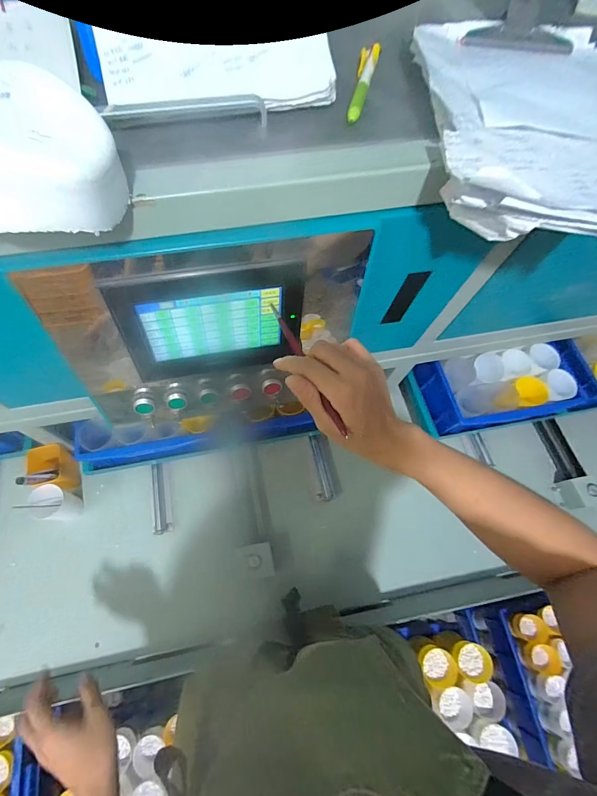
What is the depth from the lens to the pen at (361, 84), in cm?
35.2
